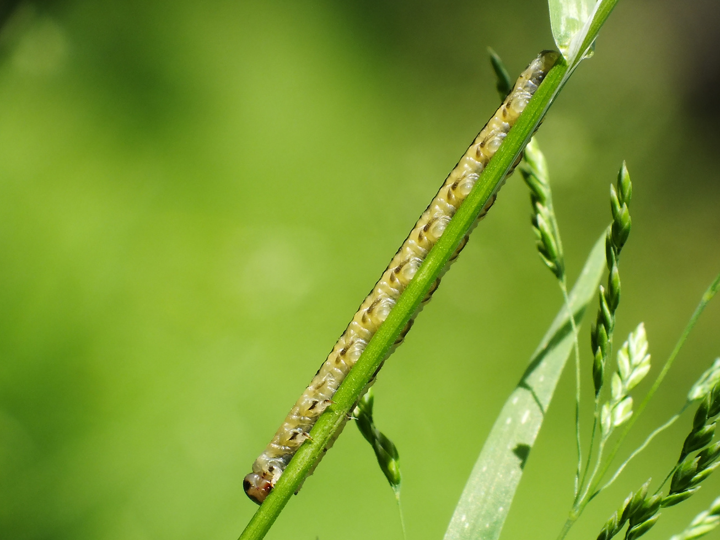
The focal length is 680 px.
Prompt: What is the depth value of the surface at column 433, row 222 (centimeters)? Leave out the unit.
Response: 3.7

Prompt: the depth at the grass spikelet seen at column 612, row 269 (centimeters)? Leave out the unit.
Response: 3.1

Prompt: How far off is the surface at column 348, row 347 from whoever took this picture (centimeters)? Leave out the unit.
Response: 3.7

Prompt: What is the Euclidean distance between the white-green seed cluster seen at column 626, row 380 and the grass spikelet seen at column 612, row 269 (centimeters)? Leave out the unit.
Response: 0.6

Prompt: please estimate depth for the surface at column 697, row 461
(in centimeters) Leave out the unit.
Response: 2.9

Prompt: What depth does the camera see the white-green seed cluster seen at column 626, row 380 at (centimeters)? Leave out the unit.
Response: 3.2

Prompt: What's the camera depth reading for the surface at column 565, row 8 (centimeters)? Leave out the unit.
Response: 3.0

